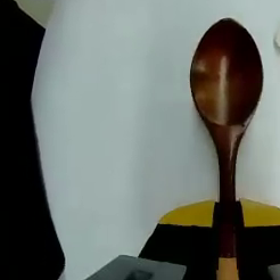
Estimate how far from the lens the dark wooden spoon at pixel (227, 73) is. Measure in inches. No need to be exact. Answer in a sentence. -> The z-distance from the camera to the dark wooden spoon at pixel (227, 73) is 5 inches.
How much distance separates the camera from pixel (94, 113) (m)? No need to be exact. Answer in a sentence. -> In camera coordinates, pixel (94, 113) has a depth of 0.18 metres.
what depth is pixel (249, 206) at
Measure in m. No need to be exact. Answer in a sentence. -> The range from the camera to pixel (249, 206) is 0.10 metres.
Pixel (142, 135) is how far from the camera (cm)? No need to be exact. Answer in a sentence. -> From the lens, pixel (142, 135) is about 17 centimetres away.
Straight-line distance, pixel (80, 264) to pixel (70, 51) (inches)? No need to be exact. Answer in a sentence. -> The distance of pixel (80, 264) from pixel (70, 51) is about 7 inches.
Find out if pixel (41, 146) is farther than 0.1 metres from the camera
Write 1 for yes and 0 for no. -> 1
